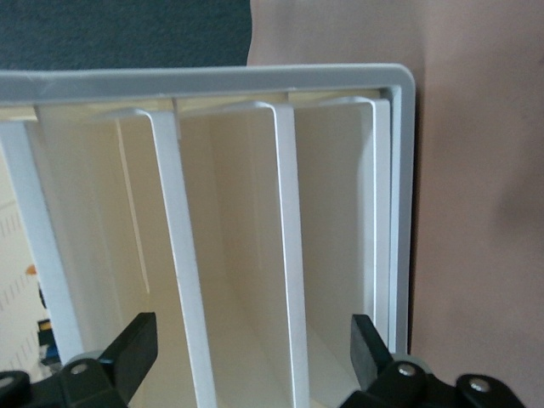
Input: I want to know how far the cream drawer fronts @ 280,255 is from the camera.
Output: 218 millimeters
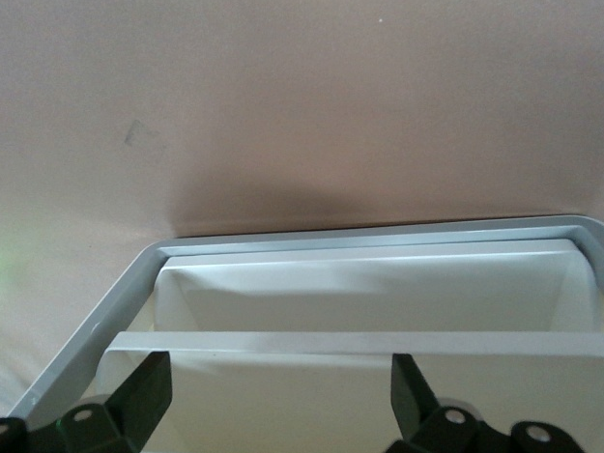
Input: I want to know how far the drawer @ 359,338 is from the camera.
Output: 174 millimeters
